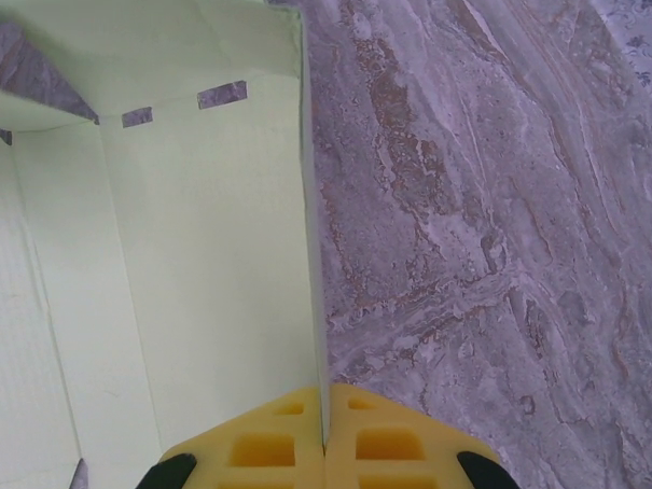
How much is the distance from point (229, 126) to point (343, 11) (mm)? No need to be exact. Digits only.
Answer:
107
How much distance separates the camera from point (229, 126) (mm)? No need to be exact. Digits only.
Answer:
222
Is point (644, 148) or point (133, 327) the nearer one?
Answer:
point (133, 327)
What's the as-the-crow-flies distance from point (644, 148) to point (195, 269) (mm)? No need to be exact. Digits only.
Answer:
364
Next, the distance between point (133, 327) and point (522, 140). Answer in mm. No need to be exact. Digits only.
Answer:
275
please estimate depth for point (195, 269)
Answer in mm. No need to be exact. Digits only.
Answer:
208
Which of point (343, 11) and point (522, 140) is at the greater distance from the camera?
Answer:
point (522, 140)
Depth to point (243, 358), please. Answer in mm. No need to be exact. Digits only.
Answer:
215
